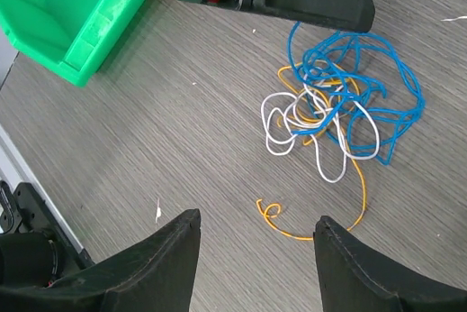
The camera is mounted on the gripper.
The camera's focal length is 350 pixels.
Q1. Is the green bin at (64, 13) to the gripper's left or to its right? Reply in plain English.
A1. Left, judging by the image.

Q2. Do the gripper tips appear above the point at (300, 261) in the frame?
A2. Yes.

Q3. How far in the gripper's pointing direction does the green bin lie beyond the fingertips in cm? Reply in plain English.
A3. 33.4 centimetres from the fingertips.

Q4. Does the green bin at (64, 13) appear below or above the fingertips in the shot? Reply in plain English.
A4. The green bin at (64, 13) appears above the fingertips in the shot.

